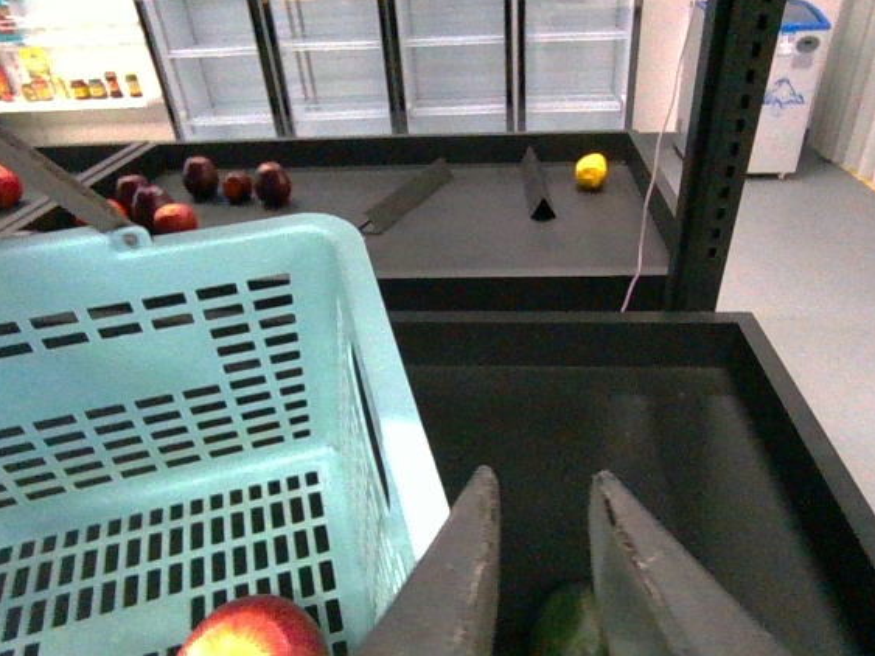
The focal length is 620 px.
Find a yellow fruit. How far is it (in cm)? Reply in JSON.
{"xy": [592, 168], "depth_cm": 131.1}
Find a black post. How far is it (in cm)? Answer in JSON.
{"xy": [740, 128], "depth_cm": 69.5}
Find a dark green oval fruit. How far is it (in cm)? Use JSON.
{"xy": [569, 649], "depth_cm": 45.7}
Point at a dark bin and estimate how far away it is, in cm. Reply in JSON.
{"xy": [771, 440], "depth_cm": 67.2}
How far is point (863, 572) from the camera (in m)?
0.490
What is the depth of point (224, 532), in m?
0.435
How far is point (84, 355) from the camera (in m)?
0.376
